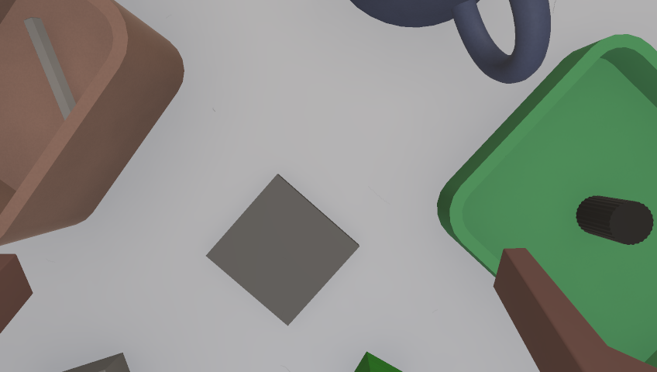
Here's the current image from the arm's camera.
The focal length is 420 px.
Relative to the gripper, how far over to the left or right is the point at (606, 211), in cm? right by 13.0
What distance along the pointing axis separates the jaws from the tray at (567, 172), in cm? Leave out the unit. 9.2
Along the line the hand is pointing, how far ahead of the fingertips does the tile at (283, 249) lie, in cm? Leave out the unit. 8.1
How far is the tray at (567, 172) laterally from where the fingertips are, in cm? right by 12.5
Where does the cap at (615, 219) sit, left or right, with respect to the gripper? right
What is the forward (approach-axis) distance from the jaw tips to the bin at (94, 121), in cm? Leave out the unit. 6.7
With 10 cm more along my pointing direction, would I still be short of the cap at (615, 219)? Nope
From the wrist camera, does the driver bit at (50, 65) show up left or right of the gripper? left
